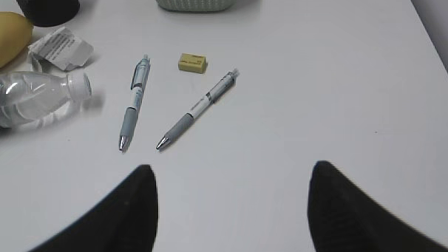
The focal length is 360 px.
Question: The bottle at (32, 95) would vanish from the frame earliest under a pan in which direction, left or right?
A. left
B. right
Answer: B

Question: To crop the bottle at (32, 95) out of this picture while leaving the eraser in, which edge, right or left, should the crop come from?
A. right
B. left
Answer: B

